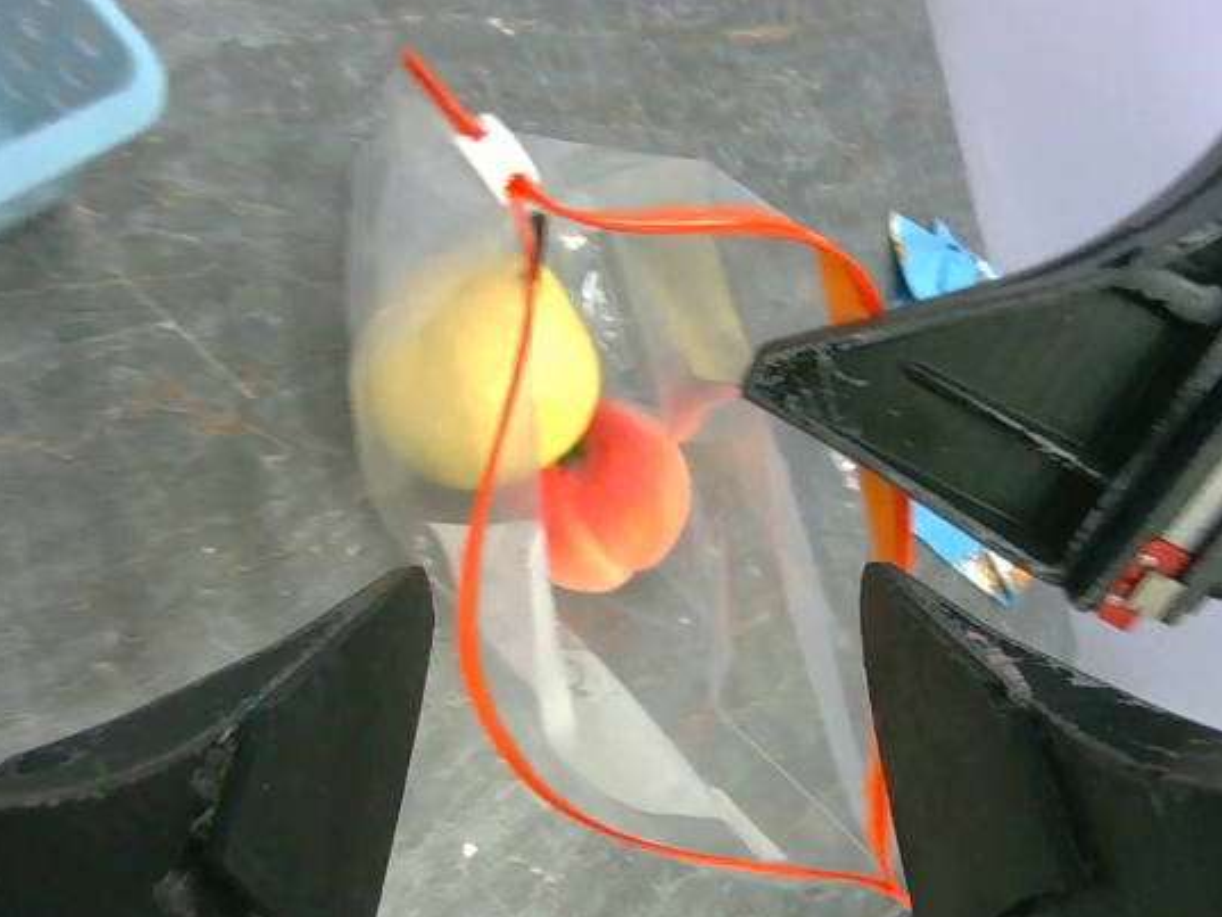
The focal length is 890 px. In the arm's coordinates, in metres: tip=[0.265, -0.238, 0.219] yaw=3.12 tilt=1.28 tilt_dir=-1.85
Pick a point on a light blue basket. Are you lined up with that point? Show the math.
Light blue basket: pixel (37, 78)
Going straight down, the gripper lands at: (244, 667)
Gap right in the image ≈ -0.092 m
Gap up in the image ≈ 0.161 m
Image right, in the arm's axes = (cos(yaw), sin(yaw)) = (cos(3.12), sin(3.12)) = (-1.000, 0.022)
Image up, in the arm's axes = (-sin(yaw), cos(yaw)) = (-0.022, -1.000)
Move = gap right × image right + gap up × image up = -0.092 × (-1.000, 0.022) + 0.161 × (-0.022, -1.000) = (0.088, -0.163) m
New position = tip + move = (0.265, -0.238) + (0.088, -0.163) = (0.353, -0.401) m
Distance to move = √(0.088² + (-0.163)²) = 0.185 m
Lined up (within 0.02 m)? 0.185 ≥ 0.02, so no
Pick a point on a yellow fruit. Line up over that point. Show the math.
Yellow fruit: pixel (438, 378)
Going straight down, the gripper lands at: (244, 667)
Gap right in the image ≈ 0.020 m
Gap up in the image ≈ 0.082 m
Image right, in the arm's axes = (cos(yaw), sin(yaw)) = (cos(3.12), sin(3.12)) = (-1.000, 0.022)
Image up, in the arm's axes = (-sin(yaw), cos(yaw)) = (-0.022, -1.000)
Move = gap right × image right + gap up × image up = 0.020 × (-1.000, 0.022) + 0.082 × (-0.022, -1.000) = (-0.022, -0.082) m
New position = tip + move = (0.265, -0.238) + (-0.022, -0.082) = (0.243, -0.320) m
Distance to move = √((-0.022)² + (-0.082)²) = 0.085 m
Lined up before moving (within 0.02 m)? 0.085 ≥ 0.02, so no
